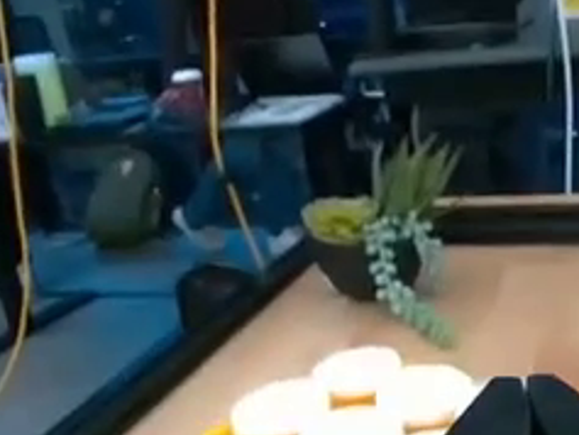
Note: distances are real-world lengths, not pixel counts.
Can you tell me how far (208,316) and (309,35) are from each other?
1.980m

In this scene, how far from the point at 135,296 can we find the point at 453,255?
9.095 ft

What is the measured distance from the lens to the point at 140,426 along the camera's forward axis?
1.690 feet

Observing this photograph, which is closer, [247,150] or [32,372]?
[247,150]

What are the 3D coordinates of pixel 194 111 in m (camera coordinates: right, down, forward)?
(-0.256, -0.300, 2.390)

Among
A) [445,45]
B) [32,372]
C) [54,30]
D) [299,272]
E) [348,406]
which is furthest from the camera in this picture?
[54,30]

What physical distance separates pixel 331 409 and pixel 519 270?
1.190 ft

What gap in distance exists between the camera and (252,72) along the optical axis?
2497mm

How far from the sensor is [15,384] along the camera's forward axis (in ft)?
8.996

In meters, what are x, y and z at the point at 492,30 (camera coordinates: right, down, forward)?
(0.301, -0.277, 1.158)

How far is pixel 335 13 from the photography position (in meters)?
2.645

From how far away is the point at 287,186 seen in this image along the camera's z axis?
241.2cm

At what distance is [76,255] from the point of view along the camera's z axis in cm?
401.4

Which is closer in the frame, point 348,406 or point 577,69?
point 348,406

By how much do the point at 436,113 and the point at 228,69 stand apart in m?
1.418

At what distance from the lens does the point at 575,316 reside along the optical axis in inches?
22.14

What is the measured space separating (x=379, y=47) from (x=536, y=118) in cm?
24.9

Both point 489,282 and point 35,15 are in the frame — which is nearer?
point 489,282

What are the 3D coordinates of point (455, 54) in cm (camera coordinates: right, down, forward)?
(23.9, -23.1, 112.2)

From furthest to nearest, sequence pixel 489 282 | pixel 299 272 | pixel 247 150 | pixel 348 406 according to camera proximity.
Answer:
pixel 247 150 → pixel 299 272 → pixel 489 282 → pixel 348 406

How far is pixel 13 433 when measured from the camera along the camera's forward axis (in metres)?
2.396

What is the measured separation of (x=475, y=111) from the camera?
114.1 centimetres

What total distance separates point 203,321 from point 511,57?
660 millimetres
